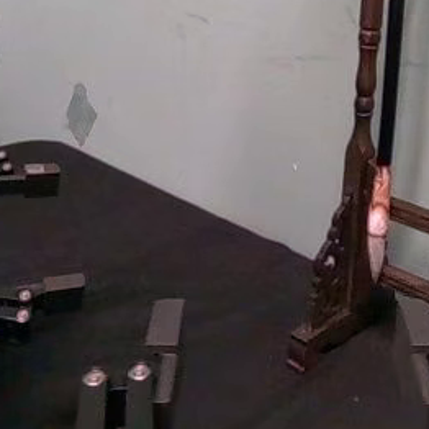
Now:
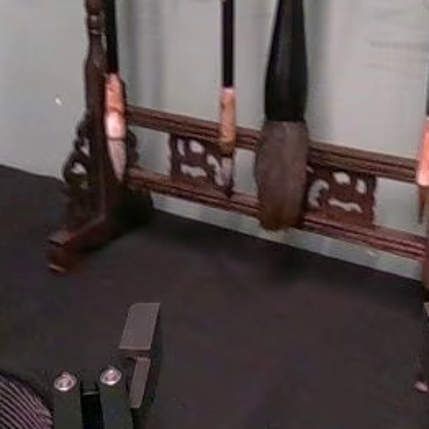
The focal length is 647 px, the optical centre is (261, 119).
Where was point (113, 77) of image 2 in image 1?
[384, 170]
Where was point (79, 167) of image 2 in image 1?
[330, 260]
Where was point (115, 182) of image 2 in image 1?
[368, 281]
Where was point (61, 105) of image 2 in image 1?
[296, 170]
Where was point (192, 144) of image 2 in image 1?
out of view
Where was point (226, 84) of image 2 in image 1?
out of view
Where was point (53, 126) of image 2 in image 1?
[286, 192]
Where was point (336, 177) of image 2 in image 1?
out of view
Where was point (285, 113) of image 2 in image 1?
out of view
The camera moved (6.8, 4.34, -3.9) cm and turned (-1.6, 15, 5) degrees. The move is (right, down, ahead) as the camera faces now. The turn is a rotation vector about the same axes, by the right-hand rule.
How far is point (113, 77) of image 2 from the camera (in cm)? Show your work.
In image 1: (384, 170)
Lens distortion: small
Corrected for the turn = (384, 170) rotated by (1.6, -15, -5) degrees = (216, 148)
Shift in x = 216 − 113 = 103 px
Pixels from centre = 216 − 261 = -45 px
Depth = (focal length × move right − pixels from centre × move ahead) ÷ shift = (647 × 6.8 − (-45) × (-3.9)) ÷ 103 = (4399.6 − 175.5) ÷ 103 = 4224.1 ÷ 103 = 41.0 cm
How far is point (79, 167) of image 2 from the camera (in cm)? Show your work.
In image 1: (330, 260)
Lens distortion: small
Corrected for the turn = (330, 260) rotated by (1.6, -15, -5) degrees = (171, 243)
Shift in x = 171 − 79 = 92 px
Pixels from centre = 171 − 261 = -90 px
Depth = (focal length × move right − pixels from centre × move ahead) ÷ shift = (647 × 6.8 − (-90) × (-3.9)) ÷ 92 = (4399.6 − 351) ÷ 92 = 4048.6 ÷ 92 = 44.0 cm
